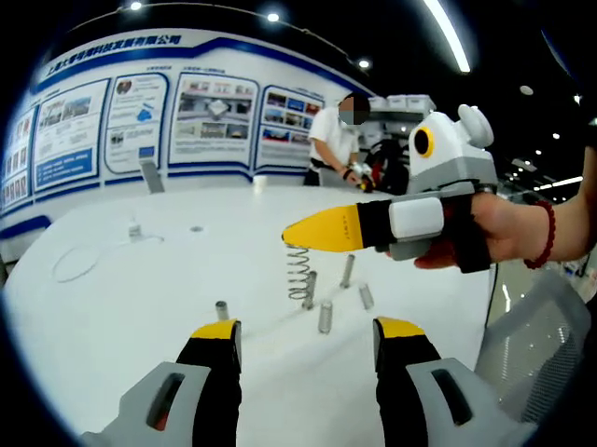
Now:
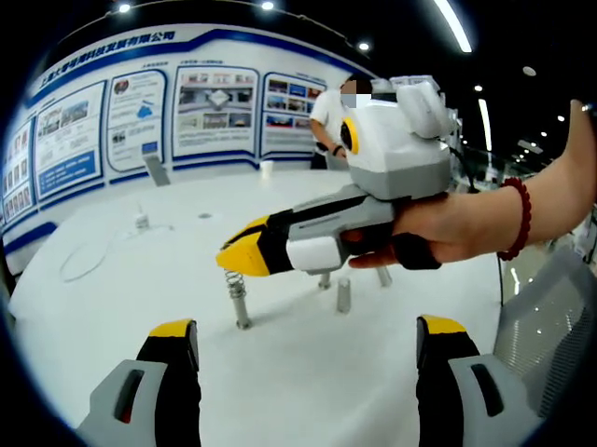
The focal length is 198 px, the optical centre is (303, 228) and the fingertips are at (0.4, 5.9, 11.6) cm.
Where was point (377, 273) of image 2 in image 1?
[360, 296]
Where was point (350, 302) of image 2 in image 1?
[332, 323]
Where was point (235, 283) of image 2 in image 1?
[220, 301]
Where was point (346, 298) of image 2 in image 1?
[328, 319]
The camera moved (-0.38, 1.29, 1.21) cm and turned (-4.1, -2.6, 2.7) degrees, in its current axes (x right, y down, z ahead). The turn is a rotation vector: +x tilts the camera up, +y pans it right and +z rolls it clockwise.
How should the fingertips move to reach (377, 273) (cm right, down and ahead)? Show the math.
In image 1: (360, 296)
Lens distortion: small
Without the rotation = (360, 296) rotated by (4.1, 2.6, -2.7) degrees = (371, 278)
Disparity in x = 371 - 377 = -6 px, too small to triangulate
Depth by eye ≈ 29.0 cm
Right of the camera ≈ 11.6 cm
Down from the camera ≈ 7.1 cm
Offset = (right, down, depth) - fingertips = (11.6, 7.1, 29.0) - (0.4, 5.9, 11.6) = (11.2, 1.2, 17.4) cm
Between the fingers? no
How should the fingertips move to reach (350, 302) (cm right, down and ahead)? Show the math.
In image 1: (332, 323)
Lens distortion: small
Without the rotation = (332, 323) rotated by (4.1, 2.6, -2.7) degrees = (344, 305)
Disparity in x = 344 - 350 = -6 px, too small to triangulate
Depth by eye ≈ 22.5 cm
Right of the camera ≈ 5.7 cm
Down from the camera ≈ 9.1 cm
Offset = (right, down, depth) - fingertips = (5.7, 9.1, 22.5) - (0.4, 5.9, 11.6) = (5.3, 3.2, 10.9) cm
Between the fingers? no
